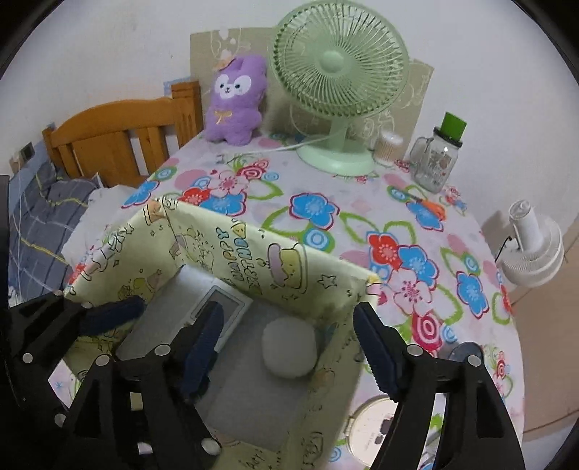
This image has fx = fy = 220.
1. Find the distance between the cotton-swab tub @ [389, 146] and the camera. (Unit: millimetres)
It's roughly 428 millimetres from the lens.
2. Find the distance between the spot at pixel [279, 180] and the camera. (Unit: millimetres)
It's roughly 372 millimetres from the lens.
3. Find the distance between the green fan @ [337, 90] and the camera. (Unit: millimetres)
It's roughly 261 millimetres from the lens.
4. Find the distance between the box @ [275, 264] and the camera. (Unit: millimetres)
It's roughly 163 millimetres from the lens.
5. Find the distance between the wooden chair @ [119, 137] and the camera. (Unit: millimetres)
It's roughly 521 millimetres from the lens.
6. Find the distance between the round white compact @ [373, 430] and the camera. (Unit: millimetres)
It's roughly 138 millimetres from the lens.
